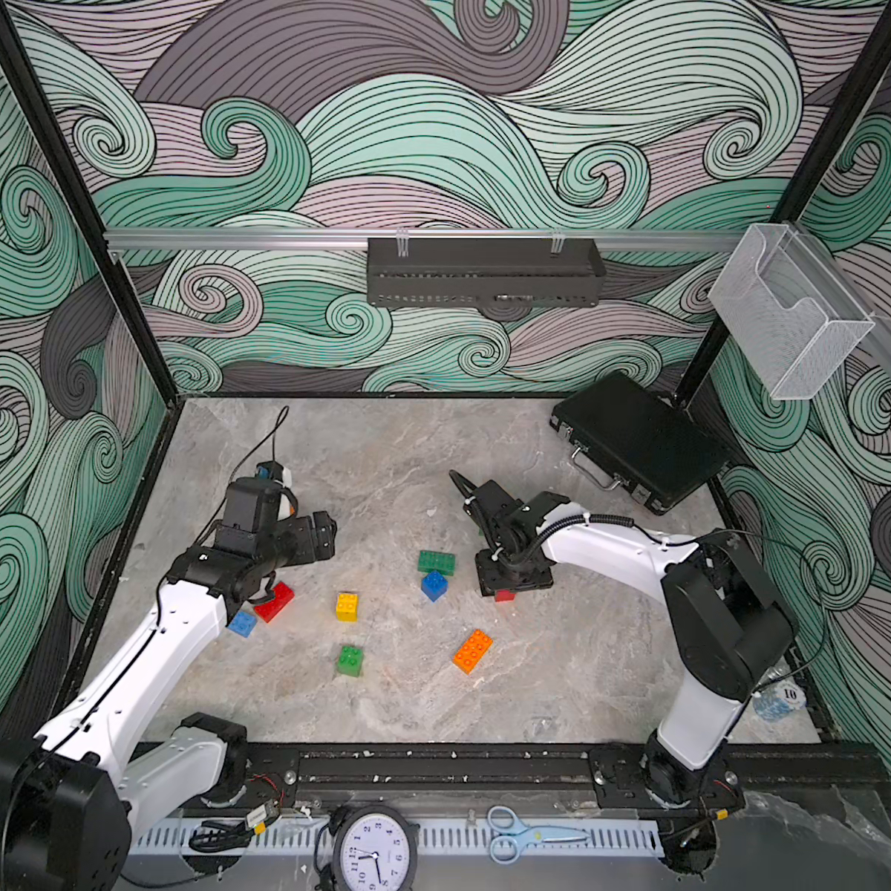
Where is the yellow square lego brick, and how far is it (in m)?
(347, 605), 0.880 m
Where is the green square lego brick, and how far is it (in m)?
(349, 660), 0.821 m
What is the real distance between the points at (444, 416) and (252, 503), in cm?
65.6
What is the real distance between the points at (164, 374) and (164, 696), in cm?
87.7
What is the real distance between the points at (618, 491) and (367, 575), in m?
0.518
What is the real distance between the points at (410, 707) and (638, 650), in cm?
37.9
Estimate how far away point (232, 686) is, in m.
0.835
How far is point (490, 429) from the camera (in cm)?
118.0
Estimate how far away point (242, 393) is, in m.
1.273
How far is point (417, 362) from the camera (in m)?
1.218
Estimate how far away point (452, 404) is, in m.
1.227
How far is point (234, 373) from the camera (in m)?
1.237
